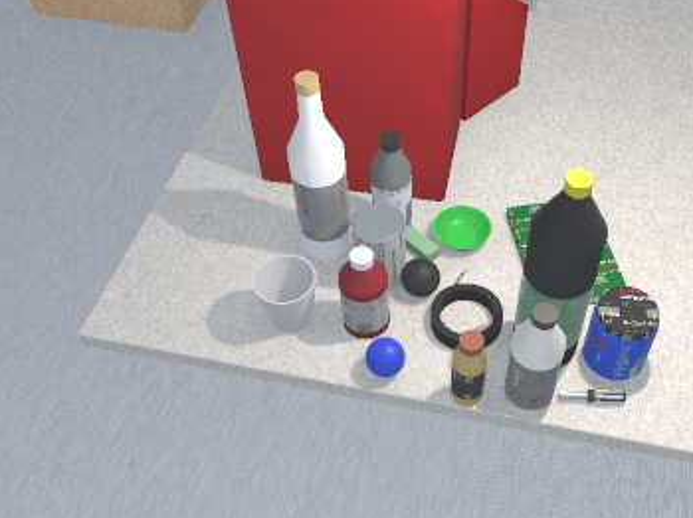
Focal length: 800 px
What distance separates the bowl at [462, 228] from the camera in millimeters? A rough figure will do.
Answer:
1215 millimeters.
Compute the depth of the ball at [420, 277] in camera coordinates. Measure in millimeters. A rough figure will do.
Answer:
1099 millimeters.
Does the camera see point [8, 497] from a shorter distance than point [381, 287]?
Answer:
Nope.
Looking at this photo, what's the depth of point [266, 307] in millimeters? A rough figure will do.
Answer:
1070 millimeters.
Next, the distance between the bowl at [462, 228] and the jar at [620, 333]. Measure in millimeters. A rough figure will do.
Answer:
335 millimeters.
